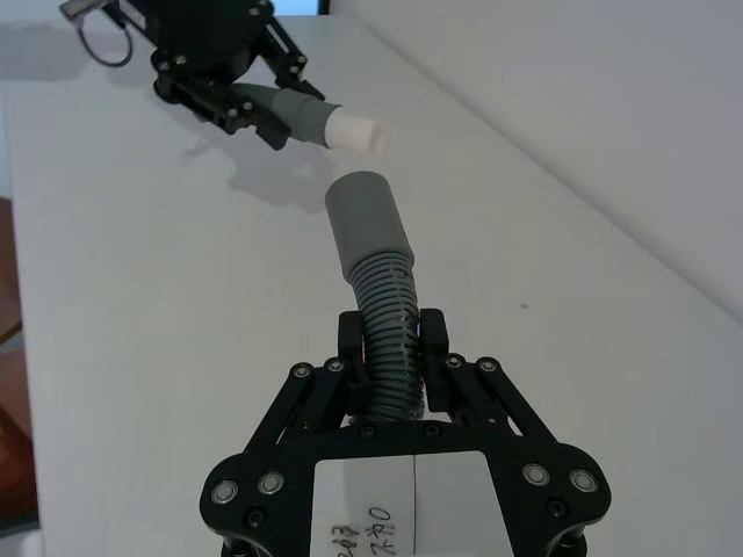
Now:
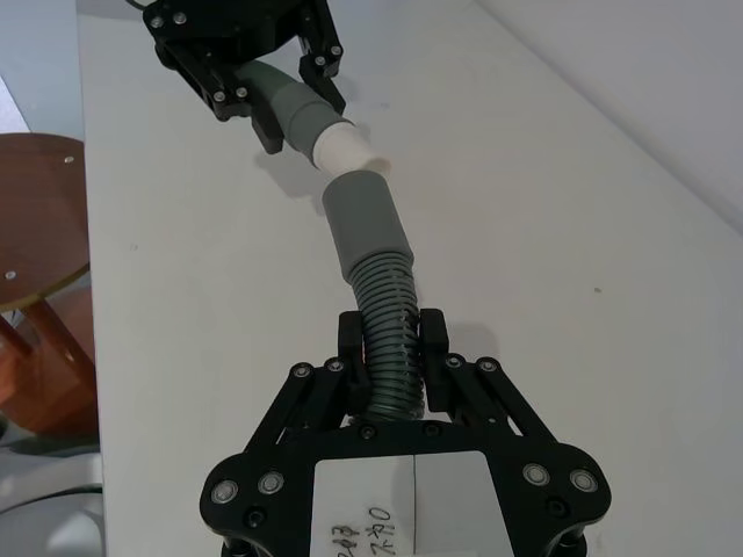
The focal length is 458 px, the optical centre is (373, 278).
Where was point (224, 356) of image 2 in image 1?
[147, 416]
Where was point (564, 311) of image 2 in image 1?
[476, 331]
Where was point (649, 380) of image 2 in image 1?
[556, 384]
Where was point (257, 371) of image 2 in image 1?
[182, 427]
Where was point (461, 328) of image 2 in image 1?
hidden
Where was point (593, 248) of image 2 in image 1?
[496, 270]
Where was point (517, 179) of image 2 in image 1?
[422, 213]
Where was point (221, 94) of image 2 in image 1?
moved
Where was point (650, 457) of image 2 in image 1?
hidden
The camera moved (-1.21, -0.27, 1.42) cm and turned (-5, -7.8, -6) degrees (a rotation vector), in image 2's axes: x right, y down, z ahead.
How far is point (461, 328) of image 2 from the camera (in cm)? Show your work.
Same point in image 1: hidden, so can't triangulate
Depth by eye ≈ 28.8 cm
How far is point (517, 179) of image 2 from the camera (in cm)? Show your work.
Same point in image 1: (422, 213)
Lens distortion: small
Without the rotation = (422, 213) rotated by (5, 7.8, 6) degrees = (497, 179)
Shift in x = 497 - 517 = -20 px
Pixels from centre = 497 - 373 = 124 px
Depth = (focal length · move right - pixels from centre · move ahead) / shift = (458 · (-1.21) - 124 · 1.42) / (-20) = (-554.18 - 176.08) / (-20) = -730.26 / (-20) = 36.5 cm
